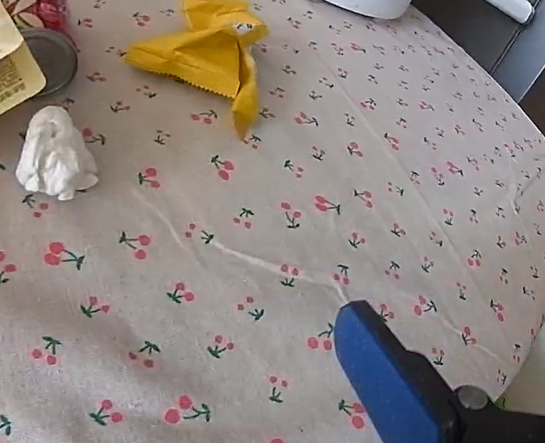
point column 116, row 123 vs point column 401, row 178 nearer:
point column 116, row 123
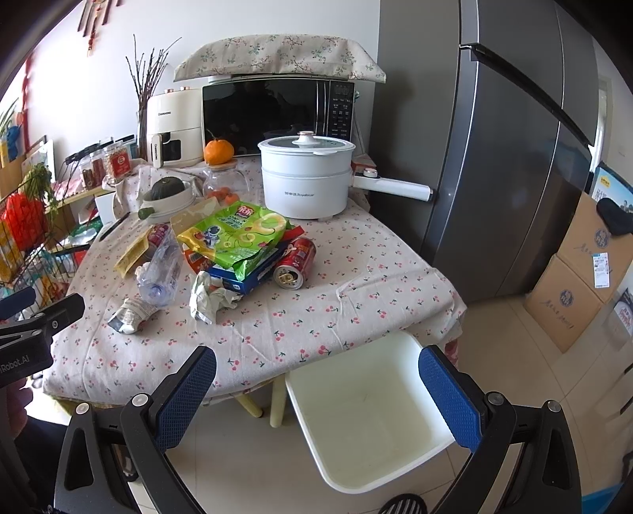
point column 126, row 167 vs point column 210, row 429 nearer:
point column 210, row 429
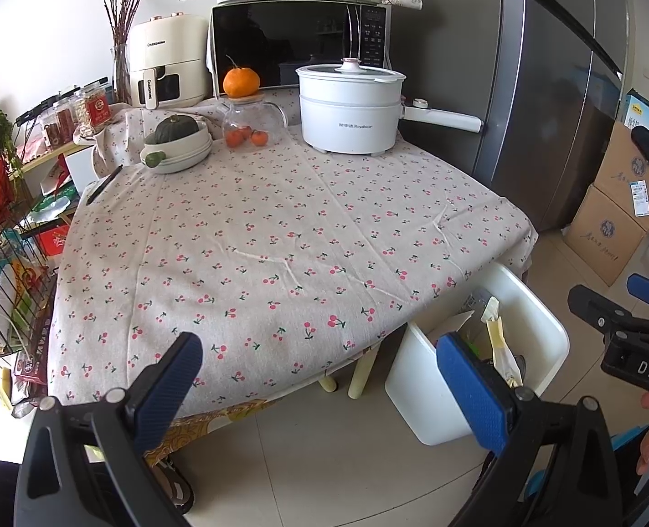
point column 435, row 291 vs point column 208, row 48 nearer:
point column 435, row 291
